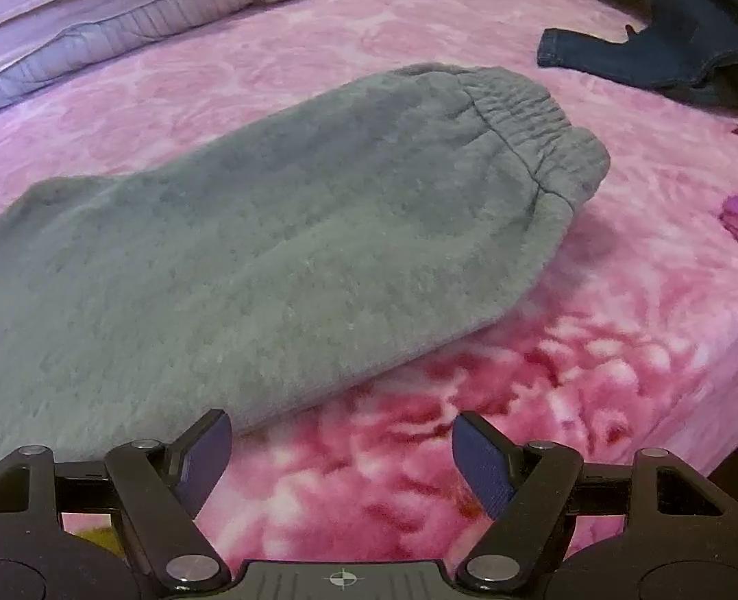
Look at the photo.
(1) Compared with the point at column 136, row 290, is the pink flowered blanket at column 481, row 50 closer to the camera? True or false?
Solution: False
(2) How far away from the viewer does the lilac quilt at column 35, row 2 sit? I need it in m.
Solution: Approximately 0.533 m.
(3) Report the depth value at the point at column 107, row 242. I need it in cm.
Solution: About 30.5 cm from the camera.
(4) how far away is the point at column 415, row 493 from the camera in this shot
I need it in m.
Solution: I'd estimate 0.205 m.
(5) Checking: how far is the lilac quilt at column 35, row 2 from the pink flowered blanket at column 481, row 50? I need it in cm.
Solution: Just about 62.4 cm.
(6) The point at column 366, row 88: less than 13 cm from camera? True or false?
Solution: False
